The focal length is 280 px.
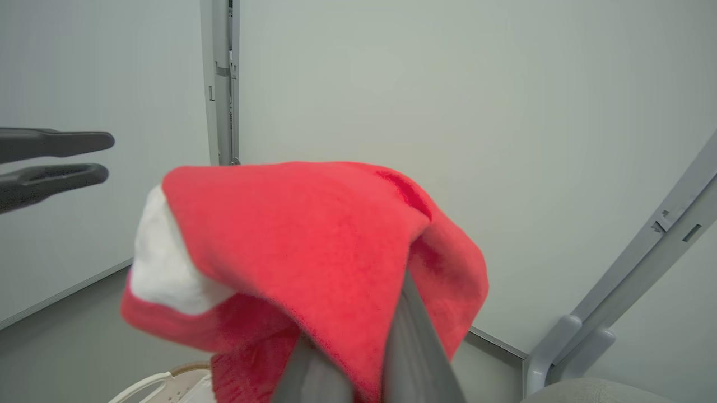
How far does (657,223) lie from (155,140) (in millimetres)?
1023

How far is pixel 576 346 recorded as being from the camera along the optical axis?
0.602 m

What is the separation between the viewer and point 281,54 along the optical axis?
66.7cm

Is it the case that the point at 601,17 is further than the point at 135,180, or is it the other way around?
the point at 135,180

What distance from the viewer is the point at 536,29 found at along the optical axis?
434mm

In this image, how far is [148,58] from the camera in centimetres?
52.3

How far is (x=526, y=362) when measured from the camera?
655 millimetres

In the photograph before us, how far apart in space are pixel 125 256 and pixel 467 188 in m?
0.828

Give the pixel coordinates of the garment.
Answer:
(291, 224)

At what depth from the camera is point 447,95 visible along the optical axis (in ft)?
1.767

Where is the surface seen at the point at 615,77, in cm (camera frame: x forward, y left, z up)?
(41.3, -41.0, 23.0)

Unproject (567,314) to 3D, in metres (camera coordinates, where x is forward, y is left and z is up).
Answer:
(0.590, -0.462, -0.207)

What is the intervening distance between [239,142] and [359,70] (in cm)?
46.8

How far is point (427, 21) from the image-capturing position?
0.500 metres

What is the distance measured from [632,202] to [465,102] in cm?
34.9

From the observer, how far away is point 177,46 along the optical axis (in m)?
0.561

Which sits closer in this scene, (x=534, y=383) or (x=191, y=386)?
(x=191, y=386)

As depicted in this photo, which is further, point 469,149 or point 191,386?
point 469,149
